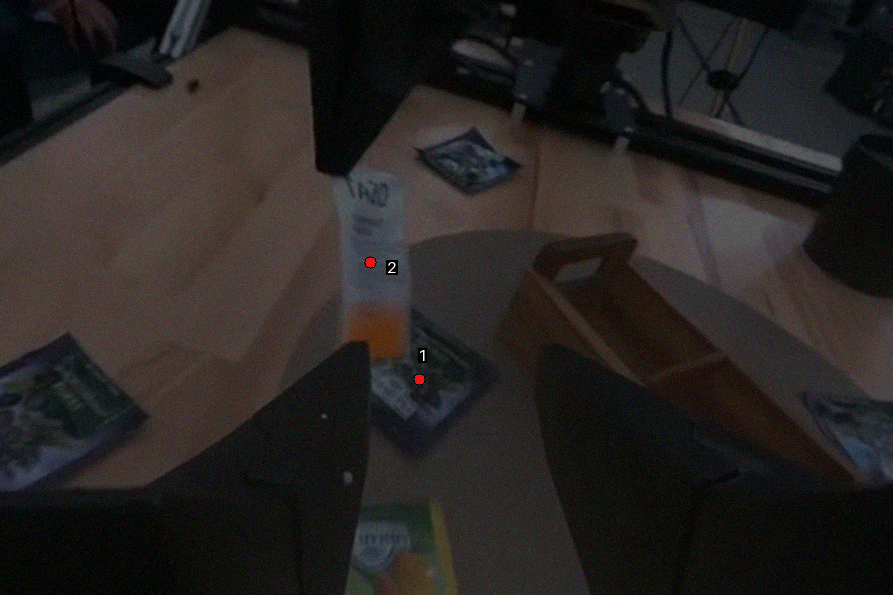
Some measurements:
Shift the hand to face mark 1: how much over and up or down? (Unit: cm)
left 0.3 / down 10.3
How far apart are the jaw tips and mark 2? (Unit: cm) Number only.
12.1
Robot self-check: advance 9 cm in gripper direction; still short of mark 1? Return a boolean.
true
